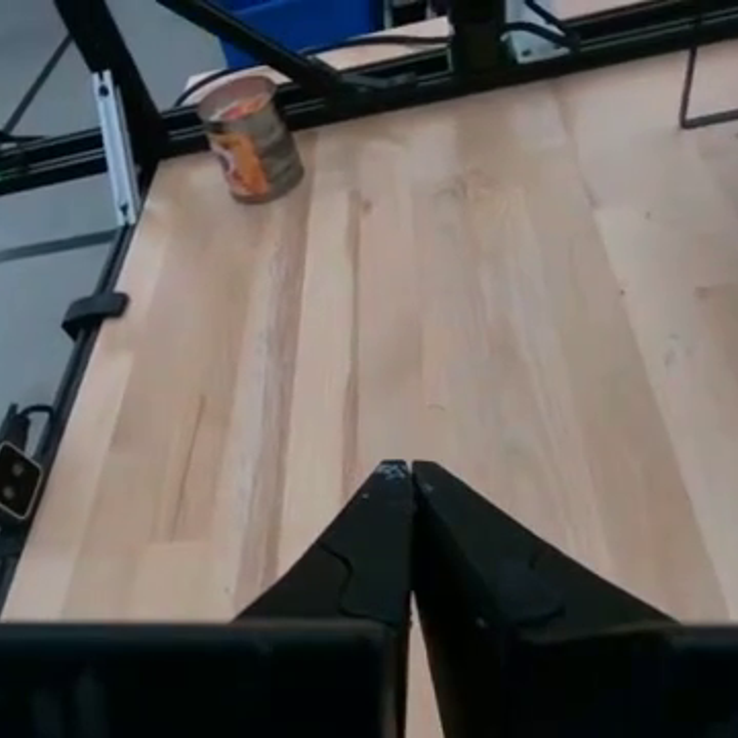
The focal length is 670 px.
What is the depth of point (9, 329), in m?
2.154
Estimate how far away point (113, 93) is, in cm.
66.9
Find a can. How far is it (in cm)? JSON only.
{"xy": [251, 142], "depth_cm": 59.6}
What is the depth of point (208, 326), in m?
0.549
